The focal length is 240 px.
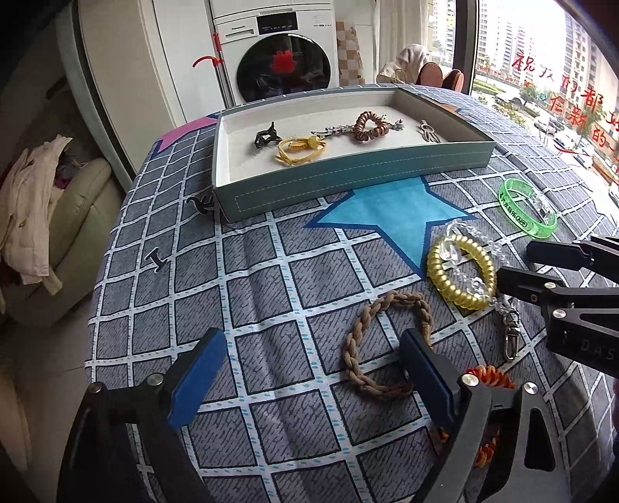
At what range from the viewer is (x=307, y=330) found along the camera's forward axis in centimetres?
12.4

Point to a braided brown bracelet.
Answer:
(387, 344)

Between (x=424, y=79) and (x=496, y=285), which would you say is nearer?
(x=496, y=285)

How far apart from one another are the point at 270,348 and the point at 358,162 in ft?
0.465

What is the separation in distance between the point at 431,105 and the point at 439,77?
0.710 metres

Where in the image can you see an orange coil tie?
(489, 375)

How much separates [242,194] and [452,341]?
0.542 ft

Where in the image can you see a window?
(541, 58)

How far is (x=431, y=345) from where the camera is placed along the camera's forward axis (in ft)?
0.367

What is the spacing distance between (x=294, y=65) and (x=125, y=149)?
0.894 metres

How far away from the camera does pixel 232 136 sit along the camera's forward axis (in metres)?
0.283

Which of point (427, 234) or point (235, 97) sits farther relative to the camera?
point (235, 97)

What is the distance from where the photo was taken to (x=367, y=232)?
0.161 meters

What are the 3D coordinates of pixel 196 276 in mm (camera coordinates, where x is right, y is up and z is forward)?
(-81, -9, 155)

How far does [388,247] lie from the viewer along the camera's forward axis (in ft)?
0.499

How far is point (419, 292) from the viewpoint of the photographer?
13.0cm

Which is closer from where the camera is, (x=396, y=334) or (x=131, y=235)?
(x=396, y=334)

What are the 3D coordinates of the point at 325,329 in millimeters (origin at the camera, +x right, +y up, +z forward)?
(7, -35, 124)

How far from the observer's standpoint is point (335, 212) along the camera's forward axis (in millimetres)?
175

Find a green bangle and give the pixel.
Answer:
[528,207]

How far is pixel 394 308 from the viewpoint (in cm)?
12.8

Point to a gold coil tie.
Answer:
(460, 276)

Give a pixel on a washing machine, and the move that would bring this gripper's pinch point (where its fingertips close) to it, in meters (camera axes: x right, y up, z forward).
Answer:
[286, 65], offset (-0.129, 1.031, 0.755)
